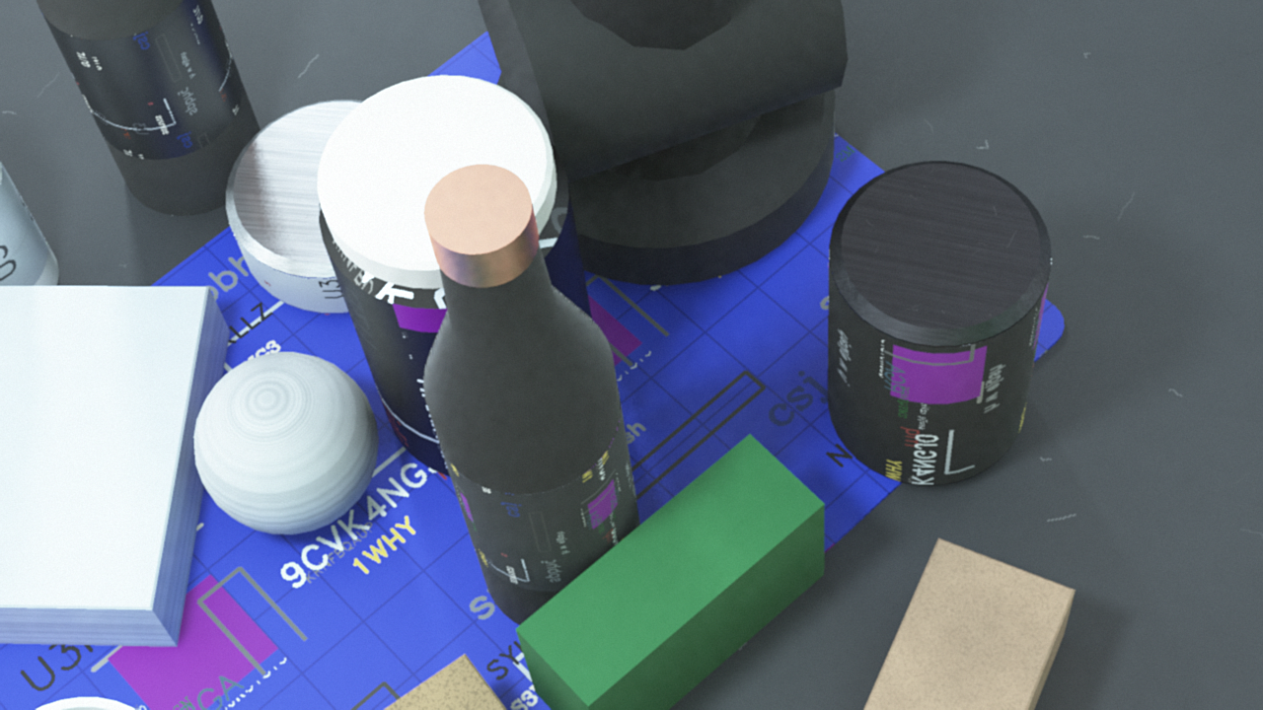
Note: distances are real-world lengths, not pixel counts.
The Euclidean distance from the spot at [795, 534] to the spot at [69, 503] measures 26.4 cm.
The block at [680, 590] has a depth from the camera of 70.7 cm.
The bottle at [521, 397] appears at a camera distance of 63.0 cm.
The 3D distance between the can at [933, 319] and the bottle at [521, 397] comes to 14.8 cm.
